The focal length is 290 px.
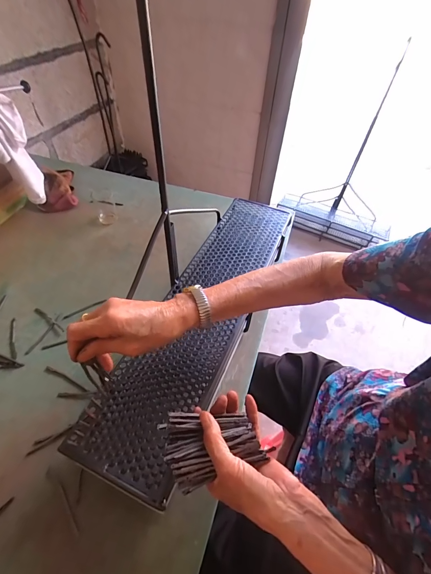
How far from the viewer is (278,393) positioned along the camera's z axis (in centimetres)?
57.4

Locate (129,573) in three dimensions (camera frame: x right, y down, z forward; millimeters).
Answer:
(-103, 345, 345)

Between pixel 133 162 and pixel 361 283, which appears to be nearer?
pixel 361 283

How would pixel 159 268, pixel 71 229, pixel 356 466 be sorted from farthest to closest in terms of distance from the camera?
pixel 71 229
pixel 159 268
pixel 356 466

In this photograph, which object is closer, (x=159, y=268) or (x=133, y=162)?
(x=159, y=268)

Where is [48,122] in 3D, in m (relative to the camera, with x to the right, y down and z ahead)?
(-0.784, -0.772, 1.348)

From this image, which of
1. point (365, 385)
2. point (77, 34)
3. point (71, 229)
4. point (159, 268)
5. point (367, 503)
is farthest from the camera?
point (77, 34)

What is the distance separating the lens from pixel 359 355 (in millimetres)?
1263

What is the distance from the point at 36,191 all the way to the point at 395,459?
2.967 feet

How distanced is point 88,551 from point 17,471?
0.150 meters

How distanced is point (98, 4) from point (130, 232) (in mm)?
771

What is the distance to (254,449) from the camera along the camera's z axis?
31.9 centimetres

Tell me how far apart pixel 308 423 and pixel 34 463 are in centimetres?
43.3

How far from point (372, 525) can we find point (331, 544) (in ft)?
0.336

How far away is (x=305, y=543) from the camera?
0.836 ft

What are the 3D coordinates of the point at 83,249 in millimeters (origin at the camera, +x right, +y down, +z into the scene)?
(-334, -96, 727)

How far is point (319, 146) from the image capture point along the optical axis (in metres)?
1.360

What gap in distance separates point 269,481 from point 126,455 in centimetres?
17.9

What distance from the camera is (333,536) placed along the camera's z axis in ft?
0.856

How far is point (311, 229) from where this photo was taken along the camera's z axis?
1.717m

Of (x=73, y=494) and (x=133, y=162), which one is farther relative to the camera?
(x=133, y=162)

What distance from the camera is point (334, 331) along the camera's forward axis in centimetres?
133.1

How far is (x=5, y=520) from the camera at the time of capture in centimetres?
37.1
